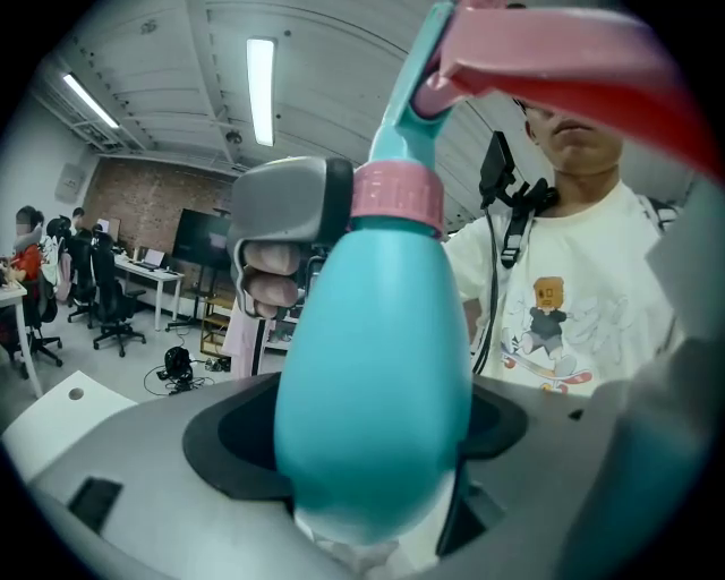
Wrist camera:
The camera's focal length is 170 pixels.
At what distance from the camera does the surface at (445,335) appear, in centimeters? Its depth is about 6.2 centimeters.
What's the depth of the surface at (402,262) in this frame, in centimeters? I'd estimate 6.7 centimeters.
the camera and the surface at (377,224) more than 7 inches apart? Nope.
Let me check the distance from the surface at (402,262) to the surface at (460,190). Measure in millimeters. They're about 3193 millimeters apart.
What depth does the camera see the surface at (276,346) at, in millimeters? The camera is 2341 millimeters from the surface at (276,346).
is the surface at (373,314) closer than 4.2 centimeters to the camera Nope.
